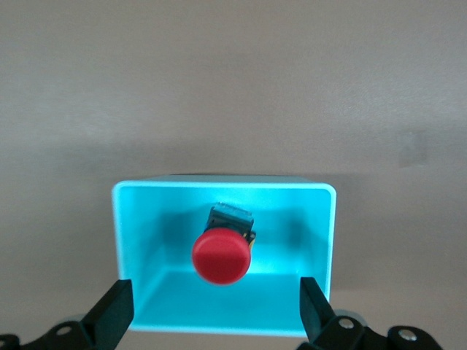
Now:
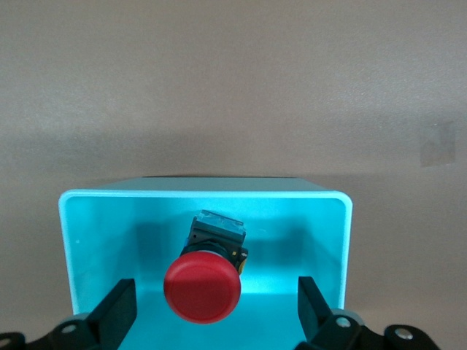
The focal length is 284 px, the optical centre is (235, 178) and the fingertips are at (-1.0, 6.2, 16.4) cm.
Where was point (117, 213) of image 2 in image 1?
[151, 202]
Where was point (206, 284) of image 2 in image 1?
[224, 253]
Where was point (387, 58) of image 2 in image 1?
[370, 79]
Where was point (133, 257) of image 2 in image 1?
[160, 241]
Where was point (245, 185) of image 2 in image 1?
[254, 179]
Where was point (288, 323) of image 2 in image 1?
[287, 296]
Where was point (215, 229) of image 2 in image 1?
[229, 216]
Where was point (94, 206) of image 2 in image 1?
[136, 195]
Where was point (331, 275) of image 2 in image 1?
[321, 256]
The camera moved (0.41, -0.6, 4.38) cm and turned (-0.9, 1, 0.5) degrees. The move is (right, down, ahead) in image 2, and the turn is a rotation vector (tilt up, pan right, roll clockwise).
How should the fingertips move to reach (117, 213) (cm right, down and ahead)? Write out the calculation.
Match in image 1: (151, 202)
Lens distortion: small
Without the rotation = (151, 202) rotated by (0.9, -1, -0.5) degrees = (146, 198)
Shift in x = 146 - 117 = 29 px
Pixels from centre = 146 - 235 = -89 px
Depth = (focal length * move right - pixels from centre * move ahead) / shift = (284 * 0.41 - (-89) * 4.38) / 29 = (116.44 - (-389.82)) / 29 = 506.26 / 29 = 17.5 cm
Right of the camera = (x - centre x) * depth / focal length = (117 - 235) * 17.5 / 284 = -7.3 cm
Down from the camera = (y - centre y) * depth / focal length = (213 - 178) * 17.5 / 284 = 2.2 cm
Offset = (right, down, depth) - fingertips = (-7.3, 2.2, 17.5) - (-1.0, 6.2, 16.4) = (-6.3, -4.0, 1.1) cm
Would closing now pinch that exact spot? no
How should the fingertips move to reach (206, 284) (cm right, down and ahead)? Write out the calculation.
Match in image 1: (224, 253)
Lens distortion: small
Without the rotation = (224, 253) rotated by (0.9, -1, -0.5) degrees = (220, 248)
Shift in y = 248 - 284 = -36 px
Pixels from centre = 248 - 178 = 70 px
Depth = (focal length * move down - pixels from centre * move ahead) / shift = (284 * (-0.6) - 70 * 4.38) / (-36) = (-170.4 - 306.6) / (-36) = -477 / (-36) = 13.2 cm
Right of the camera = (x - centre x) * depth / focal length = (206 - 235) * 13.2 / 284 = -1.3 cm
Down from the camera = (y - centre y) * depth / focal length = (284 - 178) * 13.2 / 284 = 4.9 cm
Offset = (right, down, depth) - fingertips = (-1.3, 4.9, 13.2) - (-1.0, 6.2, 16.4) = (-0.3, -1.3, -3.2) cm
Would closing now pinch that exact spot? maybe
